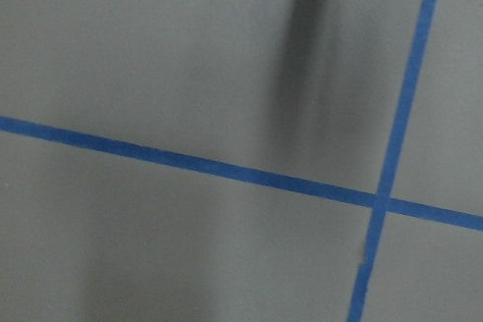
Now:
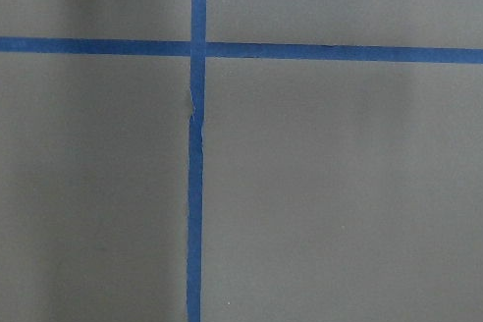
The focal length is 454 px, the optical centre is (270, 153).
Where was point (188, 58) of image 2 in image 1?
[370, 209]
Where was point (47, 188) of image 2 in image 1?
[209, 308]
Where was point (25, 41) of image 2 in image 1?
[218, 165]
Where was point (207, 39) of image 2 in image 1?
[391, 195]
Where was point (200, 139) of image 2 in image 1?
[365, 288]
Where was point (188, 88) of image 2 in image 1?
[364, 238]
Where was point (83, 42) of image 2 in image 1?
[274, 176]
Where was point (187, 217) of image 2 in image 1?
out of view
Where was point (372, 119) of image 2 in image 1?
out of view
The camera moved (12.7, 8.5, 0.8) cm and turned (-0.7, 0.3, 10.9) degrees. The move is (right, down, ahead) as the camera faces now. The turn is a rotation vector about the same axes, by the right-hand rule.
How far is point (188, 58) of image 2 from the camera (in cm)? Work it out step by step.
In image 1: (370, 209)
Lens distortion: small
With the camera's turn undone = (370, 209) rotated by (0.7, -0.3, -10.9) degrees = (376, 184)
Shift in x = 376 - 188 = 188 px
Pixels from centre = 376 - 270 = 106 px
Depth = (focal length × move right - pixels from centre × move ahead) / shift = (454 × 12.7 - 106 × 0.8) / 188 = (5765.8 - 84.8) / 188 = 5681 / 188 = 30.2 cm
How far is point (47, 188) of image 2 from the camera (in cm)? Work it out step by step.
In image 1: (209, 308)
Lens distortion: small
With the camera's turn undone = (209, 308) rotated by (0.7, -0.3, -10.9) degrees = (237, 311)
Shift in x = 237 - 47 = 190 px
Pixels from centre = 237 - 270 = -33 px
Depth = (focal length × move right - pixels from centre × move ahead) / shift = (454 × 12.7 - (-33) × 0.8) / 190 = (5765.8 - (-26.4)) / 190 = 5792.2 / 190 = 30.5 cm
